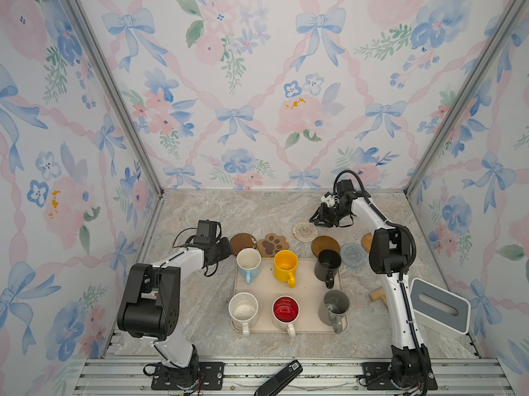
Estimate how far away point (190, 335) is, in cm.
82.8
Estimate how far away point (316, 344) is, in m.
0.815
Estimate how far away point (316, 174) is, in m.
1.194
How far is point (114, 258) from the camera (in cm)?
92.7
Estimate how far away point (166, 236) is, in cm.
107.2
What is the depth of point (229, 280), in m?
0.947
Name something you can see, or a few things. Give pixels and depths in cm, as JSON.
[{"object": "beige serving tray", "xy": [267, 285], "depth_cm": 94.0}, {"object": "red interior white mug", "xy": [286, 309], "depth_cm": 86.6}, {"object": "grey mug", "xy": [334, 304], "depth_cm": 87.2}, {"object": "black handheld device", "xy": [294, 368], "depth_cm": 73.6}]
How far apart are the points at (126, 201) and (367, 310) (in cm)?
96.8
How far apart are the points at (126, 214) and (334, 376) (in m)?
0.913
